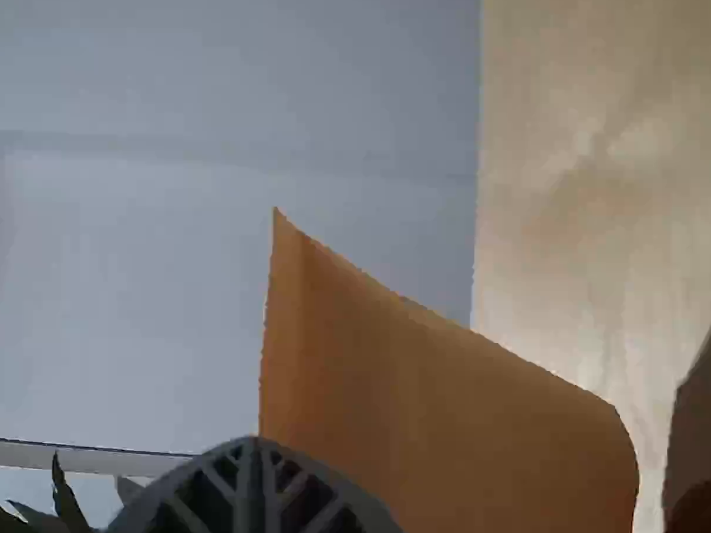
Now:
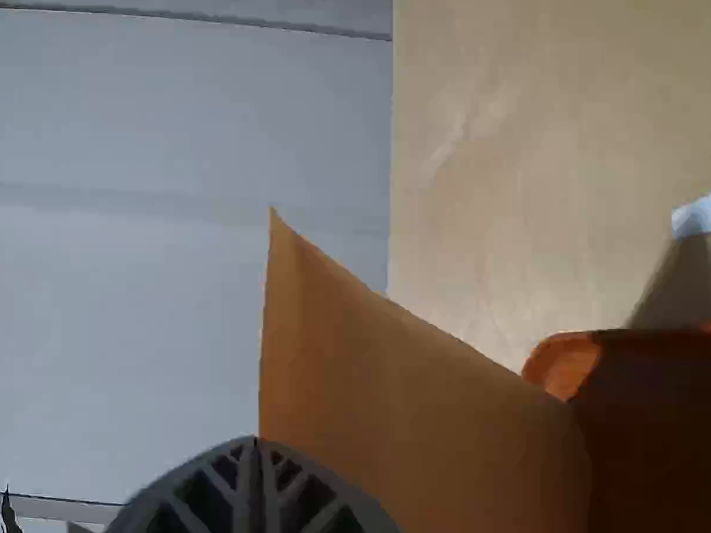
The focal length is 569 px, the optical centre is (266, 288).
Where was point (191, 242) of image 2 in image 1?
[229, 187]
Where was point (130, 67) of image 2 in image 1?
[158, 0]
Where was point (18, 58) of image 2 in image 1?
out of view
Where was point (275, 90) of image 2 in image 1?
[316, 20]
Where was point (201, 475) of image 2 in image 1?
on the gripper
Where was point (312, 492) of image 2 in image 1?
on the gripper
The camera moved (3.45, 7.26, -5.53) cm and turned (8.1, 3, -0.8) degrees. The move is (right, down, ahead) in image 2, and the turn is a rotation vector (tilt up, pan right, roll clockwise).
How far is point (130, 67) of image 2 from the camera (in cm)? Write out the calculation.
In image 1: (158, 0)
Lens distortion: too large to triangulate
Depth by eye ≈ 147.4 cm
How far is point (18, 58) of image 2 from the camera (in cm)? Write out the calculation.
In image 1: out of view, so can't triangulate
Depth by eye ≈ 145.3 cm
